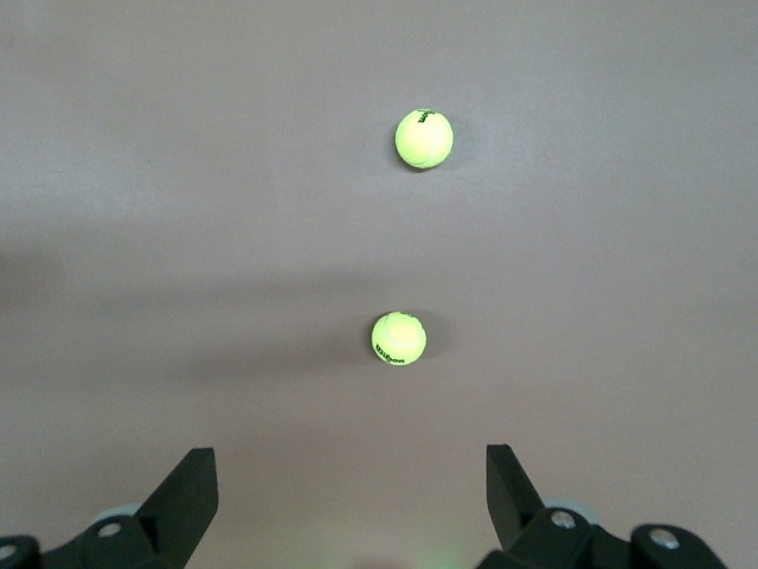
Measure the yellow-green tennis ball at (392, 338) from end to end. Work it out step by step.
Actual span: about 6.7 cm
Opposite edges: (372, 338), (425, 338)
Span in the image = 425 - 372 = 53 px
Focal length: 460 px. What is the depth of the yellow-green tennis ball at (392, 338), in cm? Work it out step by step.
Depth = focal length * actual span / span in the image = 460 * 6.7 / 53 = 58.2 cm
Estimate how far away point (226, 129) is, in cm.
58.0
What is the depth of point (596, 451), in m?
0.646
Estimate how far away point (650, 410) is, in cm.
63.3
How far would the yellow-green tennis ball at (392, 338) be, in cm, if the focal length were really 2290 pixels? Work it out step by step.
Depth = focal length * actual span / span in the image = 2290 * 6.7 / 53 = 289.5 cm
